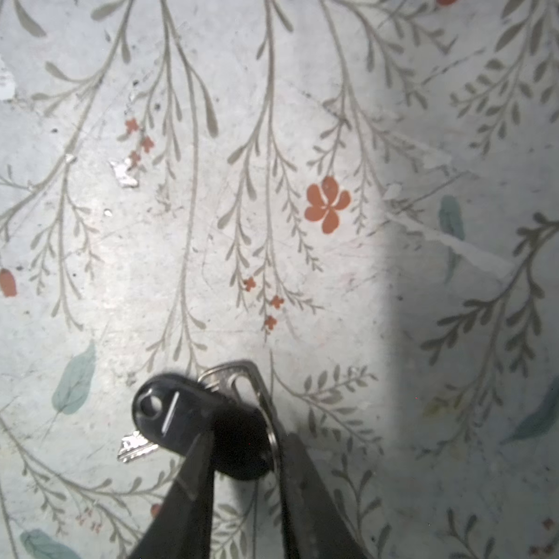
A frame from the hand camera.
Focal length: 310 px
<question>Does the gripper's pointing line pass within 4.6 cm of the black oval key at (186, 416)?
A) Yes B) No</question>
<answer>A</answer>
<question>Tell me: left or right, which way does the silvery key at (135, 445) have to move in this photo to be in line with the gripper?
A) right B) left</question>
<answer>A</answer>
